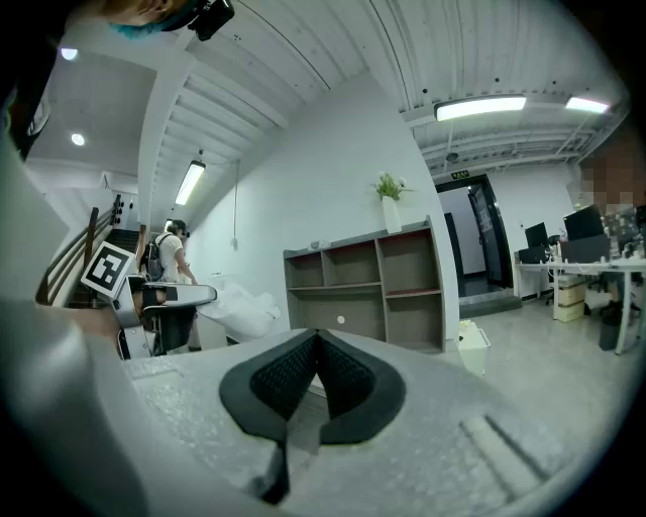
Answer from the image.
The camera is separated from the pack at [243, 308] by 8.1in.
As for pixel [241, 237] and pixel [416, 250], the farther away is pixel [241, 237].
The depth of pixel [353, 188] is 35.0in.
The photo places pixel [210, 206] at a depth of 89.7in.
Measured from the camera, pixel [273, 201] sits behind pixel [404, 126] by 23.1in.
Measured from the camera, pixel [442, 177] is 93.9in away.
